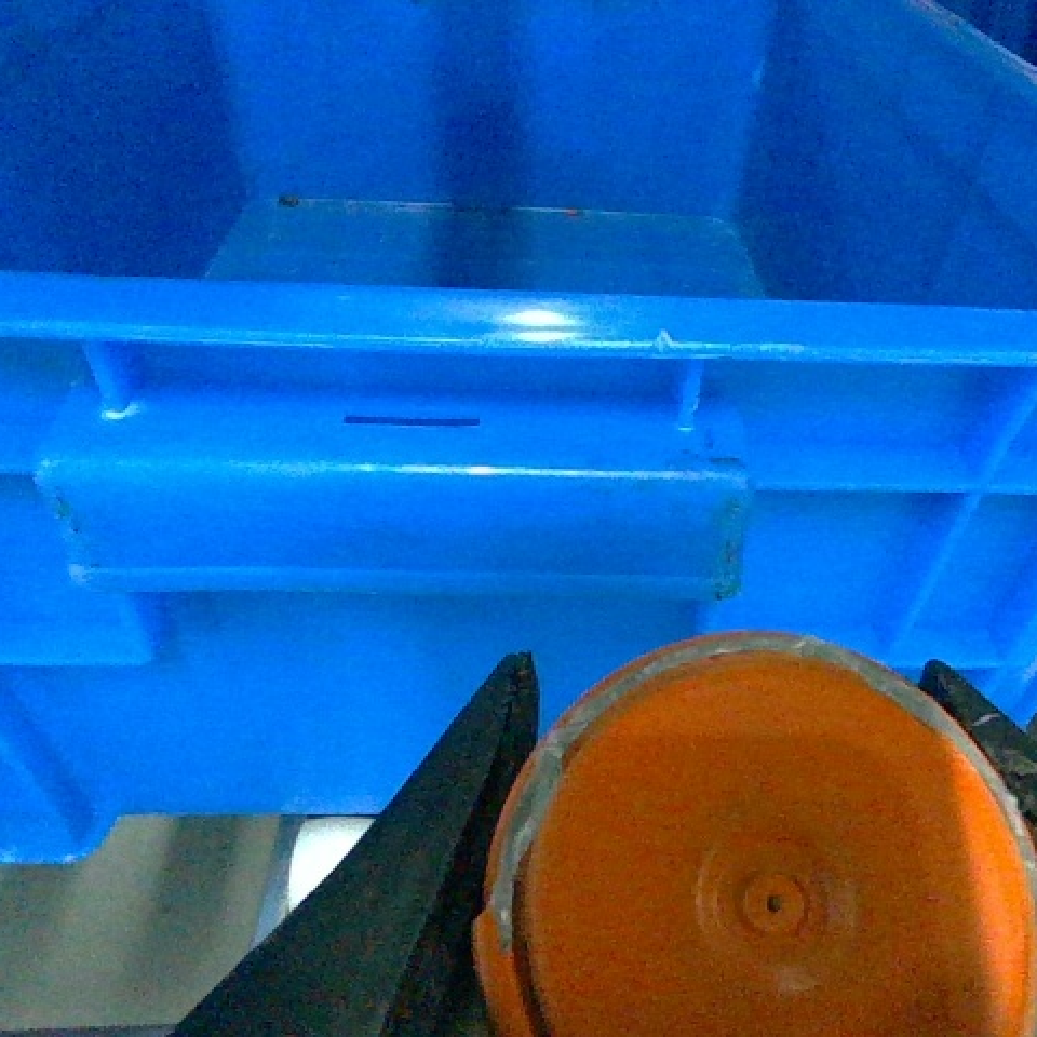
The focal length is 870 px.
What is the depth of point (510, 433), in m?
0.13
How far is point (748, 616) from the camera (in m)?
0.17
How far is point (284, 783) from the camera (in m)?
0.20
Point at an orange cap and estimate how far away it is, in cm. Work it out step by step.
Location: (770, 867)
Opposite edges: (495, 835), (1027, 835)
Size in pixels = 1027 - 495 = 532 px
Real size ≈ 4.1 cm
Depth = focal length * real size / size in pixels = 870 * 4.1 / 532 = 6.7 cm
